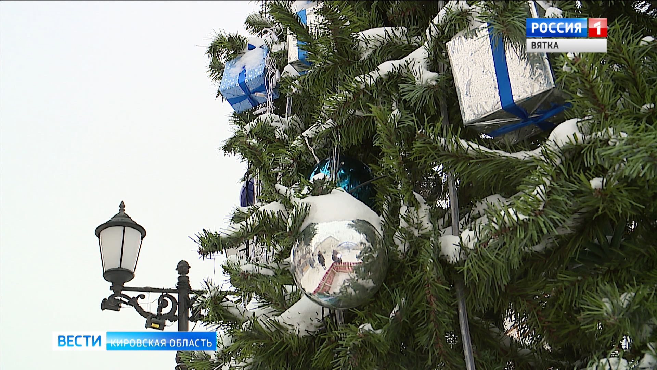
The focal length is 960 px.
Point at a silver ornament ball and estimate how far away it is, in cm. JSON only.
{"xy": [339, 262], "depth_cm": 209.7}
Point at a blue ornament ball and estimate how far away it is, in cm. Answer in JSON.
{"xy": [349, 177], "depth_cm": 241.6}
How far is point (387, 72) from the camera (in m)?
2.304
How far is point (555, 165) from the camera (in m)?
1.956
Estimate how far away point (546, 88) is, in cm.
202.9
